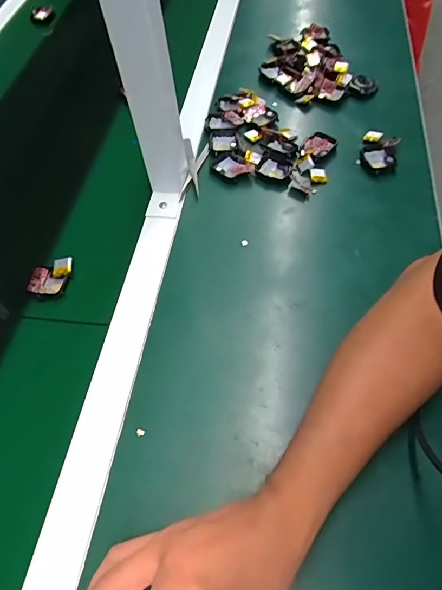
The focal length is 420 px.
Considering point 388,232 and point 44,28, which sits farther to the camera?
point 44,28

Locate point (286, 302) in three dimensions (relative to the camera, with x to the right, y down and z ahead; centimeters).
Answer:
(6.7, 0.7, 42.6)

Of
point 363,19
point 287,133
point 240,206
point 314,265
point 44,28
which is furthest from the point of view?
point 44,28

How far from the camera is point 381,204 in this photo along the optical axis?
19.15 inches

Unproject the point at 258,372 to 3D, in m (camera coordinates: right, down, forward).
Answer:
(0.035, 0.072, 0.390)

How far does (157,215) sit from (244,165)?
123 millimetres

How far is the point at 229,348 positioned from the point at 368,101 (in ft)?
1.373

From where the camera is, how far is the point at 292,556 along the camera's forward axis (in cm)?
25.8

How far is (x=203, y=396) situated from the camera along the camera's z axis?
0.379 m

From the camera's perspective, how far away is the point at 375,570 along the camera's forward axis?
300mm

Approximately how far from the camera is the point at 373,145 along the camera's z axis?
52.1 centimetres

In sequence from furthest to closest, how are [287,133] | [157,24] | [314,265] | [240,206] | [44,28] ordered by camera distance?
[44,28] > [287,133] > [240,206] > [314,265] > [157,24]

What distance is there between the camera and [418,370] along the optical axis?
1.040ft

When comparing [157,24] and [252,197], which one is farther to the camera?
[252,197]

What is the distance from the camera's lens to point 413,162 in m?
0.522

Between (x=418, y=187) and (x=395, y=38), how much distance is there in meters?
0.315

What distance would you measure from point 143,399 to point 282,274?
189 millimetres

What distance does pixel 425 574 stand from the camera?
29.7 centimetres

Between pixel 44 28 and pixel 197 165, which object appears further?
pixel 44 28

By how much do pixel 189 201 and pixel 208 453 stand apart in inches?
11.66

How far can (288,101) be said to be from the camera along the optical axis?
0.593 m

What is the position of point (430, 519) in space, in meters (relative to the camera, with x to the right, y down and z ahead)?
(0.157, 0.168, 0.313)
